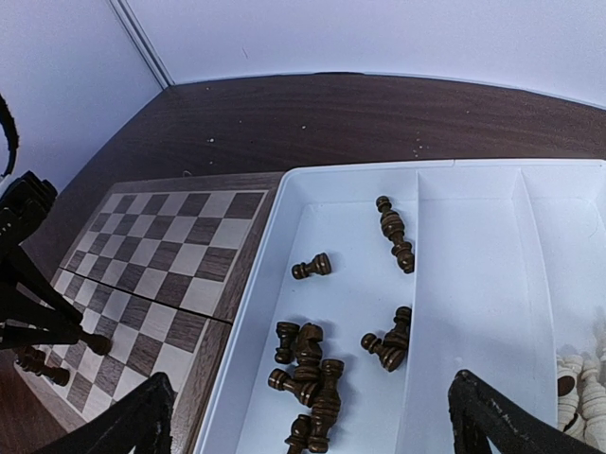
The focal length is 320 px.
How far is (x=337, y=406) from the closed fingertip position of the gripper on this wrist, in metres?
0.087

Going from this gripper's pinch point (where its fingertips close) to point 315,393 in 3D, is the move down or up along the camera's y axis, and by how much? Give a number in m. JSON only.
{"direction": "down", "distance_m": 0.045}

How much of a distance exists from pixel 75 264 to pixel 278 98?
35.2 centimetres

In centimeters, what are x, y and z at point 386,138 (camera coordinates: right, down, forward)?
(8.1, -8.8, 31.4)

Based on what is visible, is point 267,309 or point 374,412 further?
point 267,309

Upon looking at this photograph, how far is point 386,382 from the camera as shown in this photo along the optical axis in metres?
0.172

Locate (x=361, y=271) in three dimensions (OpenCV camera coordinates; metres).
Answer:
(0.038, 0.034, 0.225)

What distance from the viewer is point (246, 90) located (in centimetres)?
49.7

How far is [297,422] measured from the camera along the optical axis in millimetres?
163

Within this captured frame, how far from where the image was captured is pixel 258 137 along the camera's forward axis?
1.272ft

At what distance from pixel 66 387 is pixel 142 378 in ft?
0.338

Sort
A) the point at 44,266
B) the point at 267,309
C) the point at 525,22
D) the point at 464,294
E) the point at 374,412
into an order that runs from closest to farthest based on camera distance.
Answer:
the point at 374,412 → the point at 464,294 → the point at 267,309 → the point at 525,22 → the point at 44,266

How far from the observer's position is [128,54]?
62.2cm

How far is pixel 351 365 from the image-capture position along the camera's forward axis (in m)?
0.186

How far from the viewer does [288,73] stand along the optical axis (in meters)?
0.529

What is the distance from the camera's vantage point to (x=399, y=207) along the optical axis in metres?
0.248

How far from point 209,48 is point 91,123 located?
316mm

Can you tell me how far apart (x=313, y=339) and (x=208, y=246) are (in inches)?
4.74

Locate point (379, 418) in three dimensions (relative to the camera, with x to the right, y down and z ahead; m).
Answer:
(0.041, 0.112, 0.160)

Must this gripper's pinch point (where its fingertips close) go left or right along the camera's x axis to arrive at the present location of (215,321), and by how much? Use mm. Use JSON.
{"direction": "left", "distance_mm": 66}

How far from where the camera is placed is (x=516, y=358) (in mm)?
152

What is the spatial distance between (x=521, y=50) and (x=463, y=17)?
8.2 centimetres

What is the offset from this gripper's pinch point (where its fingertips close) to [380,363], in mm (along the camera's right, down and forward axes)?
(43, 31, 89)

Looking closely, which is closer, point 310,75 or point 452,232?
point 452,232

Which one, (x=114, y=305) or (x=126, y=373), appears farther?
(x=114, y=305)

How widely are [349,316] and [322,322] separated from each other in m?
0.019

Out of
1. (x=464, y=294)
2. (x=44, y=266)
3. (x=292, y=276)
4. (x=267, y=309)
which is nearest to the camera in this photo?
(x=464, y=294)
